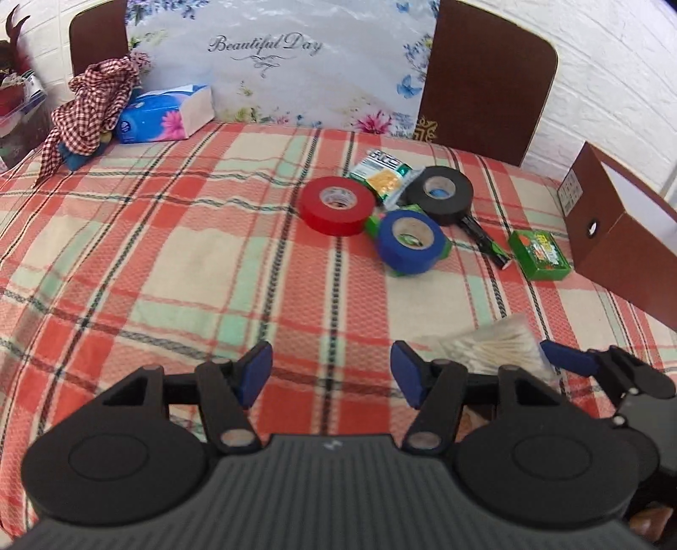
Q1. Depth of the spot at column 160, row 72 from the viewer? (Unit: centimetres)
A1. About 39 cm.

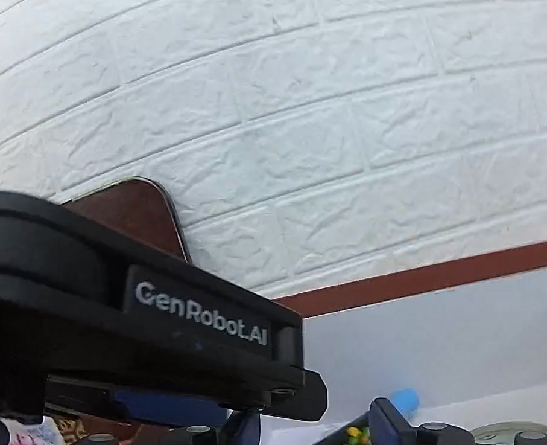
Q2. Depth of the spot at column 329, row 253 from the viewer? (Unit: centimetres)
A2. About 43 cm.

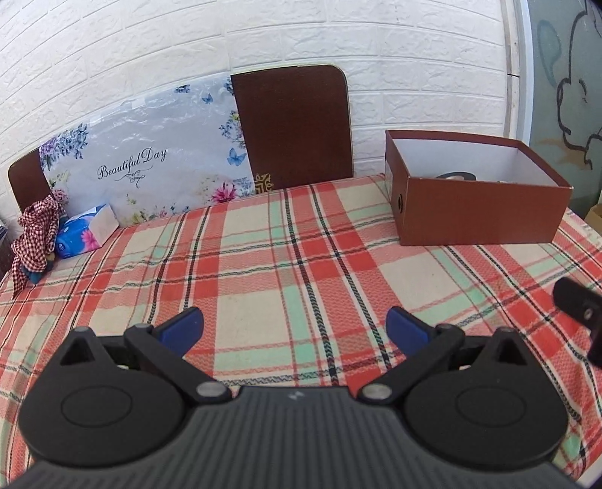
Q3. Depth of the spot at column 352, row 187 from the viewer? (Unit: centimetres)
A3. About 51 cm.

